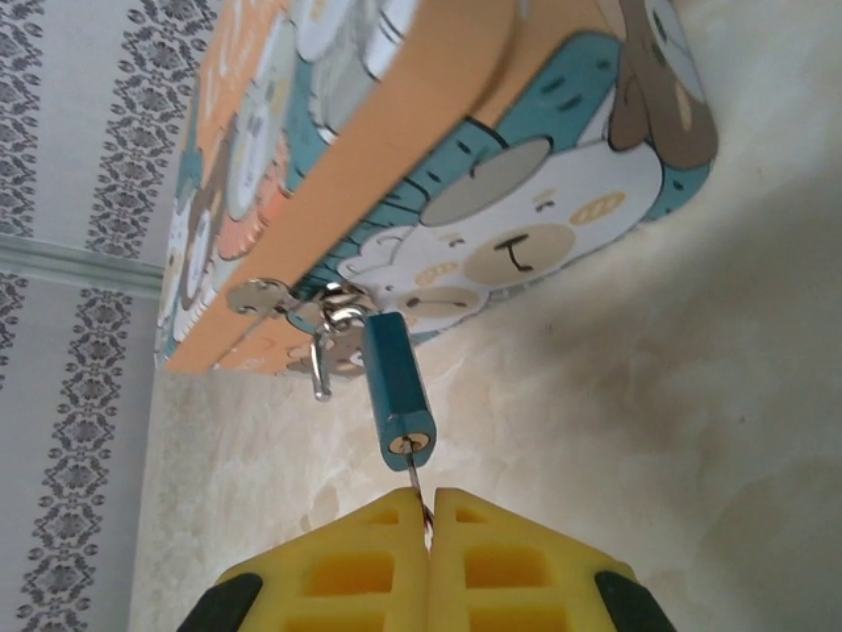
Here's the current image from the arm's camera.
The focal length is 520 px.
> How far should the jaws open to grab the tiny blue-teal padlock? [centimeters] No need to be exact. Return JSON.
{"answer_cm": 1}
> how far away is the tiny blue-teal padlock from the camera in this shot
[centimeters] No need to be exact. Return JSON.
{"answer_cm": 10}
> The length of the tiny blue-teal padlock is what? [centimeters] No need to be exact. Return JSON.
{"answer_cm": 3}
